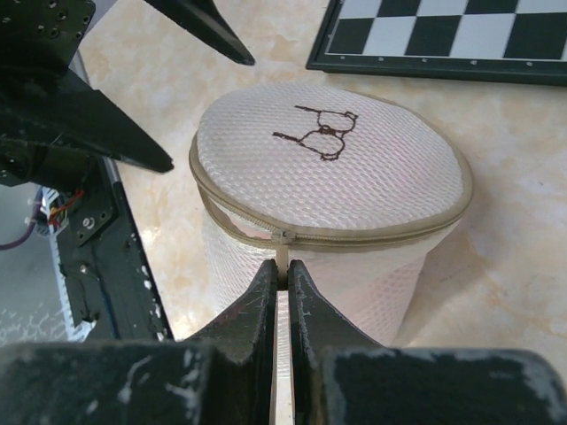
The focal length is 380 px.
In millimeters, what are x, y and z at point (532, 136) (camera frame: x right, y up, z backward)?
(172, 52, -257)

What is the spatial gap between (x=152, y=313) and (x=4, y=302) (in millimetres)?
269

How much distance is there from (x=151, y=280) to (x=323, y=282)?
0.283m

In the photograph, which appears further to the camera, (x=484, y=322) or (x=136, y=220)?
(x=136, y=220)

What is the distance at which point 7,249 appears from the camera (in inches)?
21.35

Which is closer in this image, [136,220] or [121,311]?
[121,311]

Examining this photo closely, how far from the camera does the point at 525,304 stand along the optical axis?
234 millimetres

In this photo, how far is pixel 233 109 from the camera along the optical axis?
222 mm

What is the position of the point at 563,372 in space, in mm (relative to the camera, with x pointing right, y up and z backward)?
(164, -94, -216)

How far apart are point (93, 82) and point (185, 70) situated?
18.8 cm

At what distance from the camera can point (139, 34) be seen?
537mm

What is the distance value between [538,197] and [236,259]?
205mm

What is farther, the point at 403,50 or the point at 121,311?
the point at 121,311

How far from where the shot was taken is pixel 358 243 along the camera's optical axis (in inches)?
6.24

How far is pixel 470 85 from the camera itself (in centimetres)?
28.7

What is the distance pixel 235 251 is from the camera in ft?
0.565

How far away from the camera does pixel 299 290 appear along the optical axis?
0.108m

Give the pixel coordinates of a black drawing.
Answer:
(321,132)
